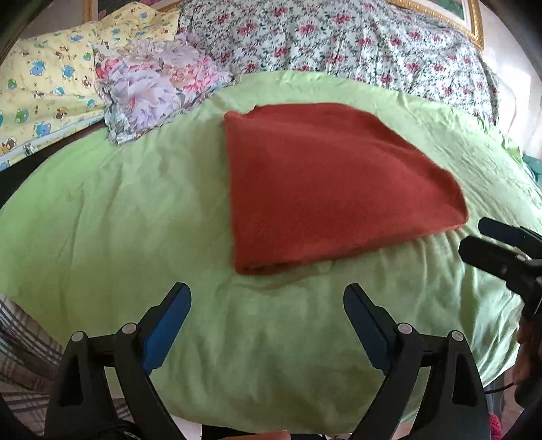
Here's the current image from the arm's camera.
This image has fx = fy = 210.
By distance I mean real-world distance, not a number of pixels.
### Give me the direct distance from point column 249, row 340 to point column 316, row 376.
Roughly 5 cm.

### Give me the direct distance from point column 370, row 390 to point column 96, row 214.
Roughly 32 cm.

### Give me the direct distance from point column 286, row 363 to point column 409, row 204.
Roughly 17 cm.

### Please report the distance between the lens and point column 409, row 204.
I'd estimate 17 cm.

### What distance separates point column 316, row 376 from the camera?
I'd say 10 cm.

